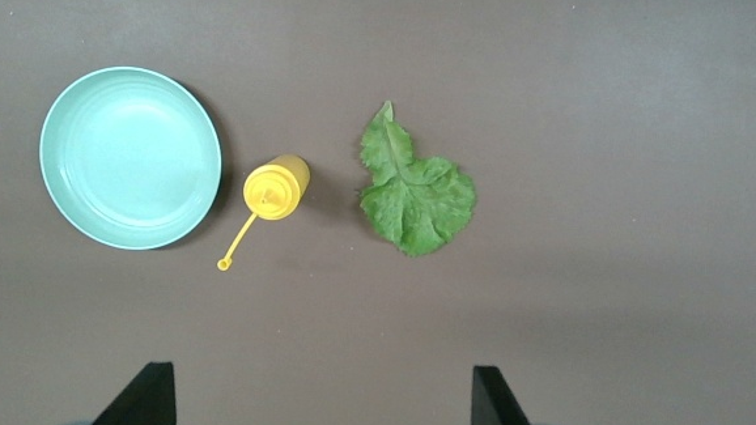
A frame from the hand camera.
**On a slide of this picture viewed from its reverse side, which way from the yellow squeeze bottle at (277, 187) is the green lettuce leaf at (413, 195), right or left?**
left

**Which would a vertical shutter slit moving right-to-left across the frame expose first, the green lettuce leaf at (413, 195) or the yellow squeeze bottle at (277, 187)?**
the green lettuce leaf

